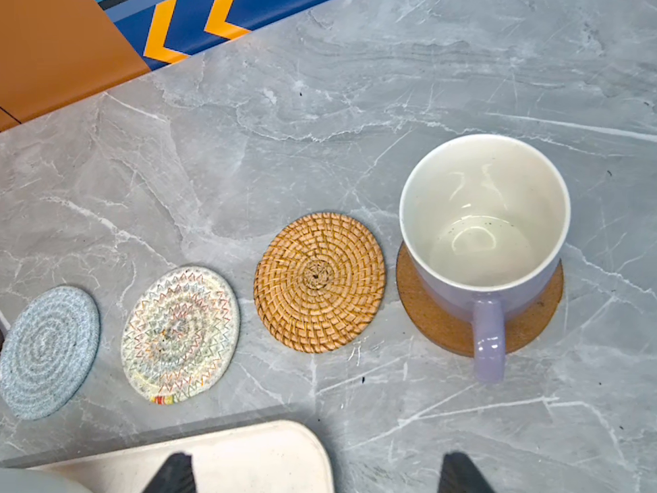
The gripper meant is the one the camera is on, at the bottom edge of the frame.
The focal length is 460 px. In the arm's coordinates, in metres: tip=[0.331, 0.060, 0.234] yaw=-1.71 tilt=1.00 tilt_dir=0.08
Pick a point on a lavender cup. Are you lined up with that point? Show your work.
Lavender cup: pixel (483, 238)
Where the gripper would land if lowered straight down: (431, 478)
Gap right in the image ≈ 0.054 m
Gap up in the image ≈ 0.137 m
Image right, in the arm's axes = (cos(yaw), sin(yaw)) = (cos(-1.71), sin(-1.71)) = (-0.139, -0.990)
Image up, in the arm's axes = (-sin(yaw), cos(yaw)) = (0.990, -0.139)
Move = gap right · image right + gap up · image up = 0.054 · (-0.139, -0.990) + 0.137 · (0.990, -0.139) = (0.128, -0.073) m
Target = tip + move = (0.331, 0.060) + (0.128, -0.073) = (0.459, -0.013) m
Distance to move = √(0.128² + (-0.073)²) = 0.147 m
Lined up (within 0.02 m)? 0.147 ≥ 0.02, so no
